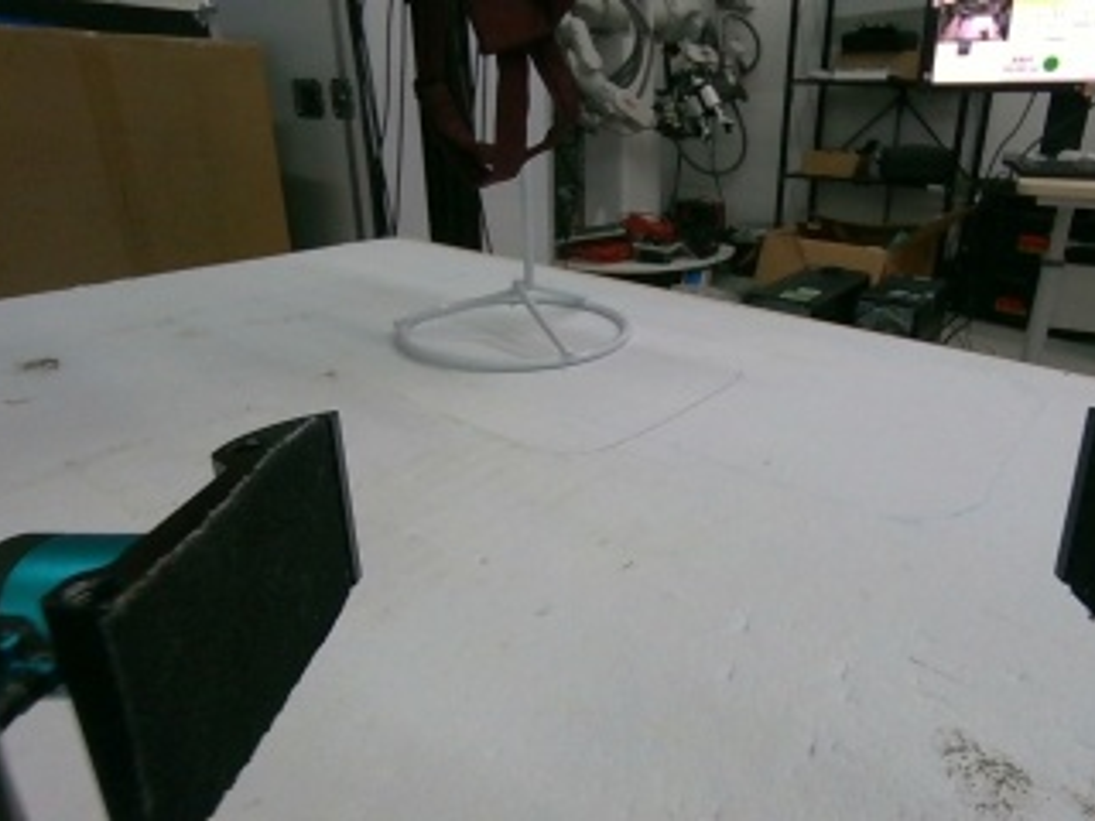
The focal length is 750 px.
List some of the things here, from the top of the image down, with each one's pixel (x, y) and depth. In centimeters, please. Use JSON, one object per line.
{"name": "small red object", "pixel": [641, 227], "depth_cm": 309.2}
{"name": "open cardboard box", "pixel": [874, 251], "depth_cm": 254.2}
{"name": "large cardboard box", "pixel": [785, 251], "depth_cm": 269.1}
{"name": "small red object", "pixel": [597, 251], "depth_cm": 303.4}

